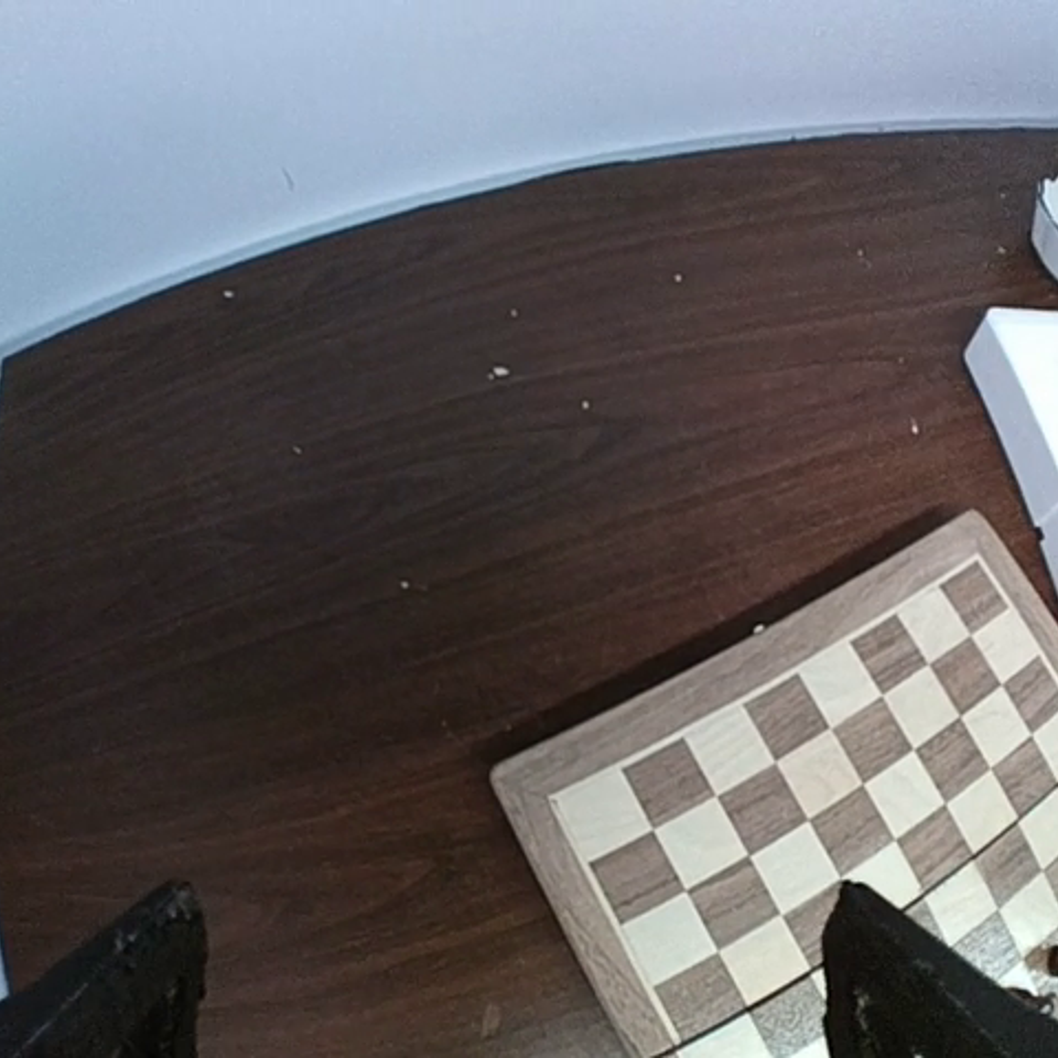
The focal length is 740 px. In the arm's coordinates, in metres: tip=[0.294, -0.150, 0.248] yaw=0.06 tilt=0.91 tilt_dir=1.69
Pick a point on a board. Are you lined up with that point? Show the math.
Board: pixel (909, 739)
Going straight down, the gripper lands at: (552, 917)
Error right in the picture: about 0.164 m
Error up in the picture: about 0.066 m
Picture right, in the arm's axes = (cos(yaw), sin(yaw)) = (cos(0.06), sin(0.06)) = (0.998, 0.060)
Picture up, in the arm's axes = (-sin(yaw), cos(yaw)) = (-0.060, 0.998)
Move = error right * picture right + error up * picture up = 0.164 * (0.998, 0.060) + 0.066 * (-0.060, 0.998) = (0.160, 0.076) m
Goal = tip + move = (0.294, -0.150) + (0.160, 0.076) = (0.454, -0.074) m
Length of the move = sqrt(0.160^2 + 0.076^2) = 0.177 m
Lined up (within 0.02 m)? 0.177 >= 0.02, so no
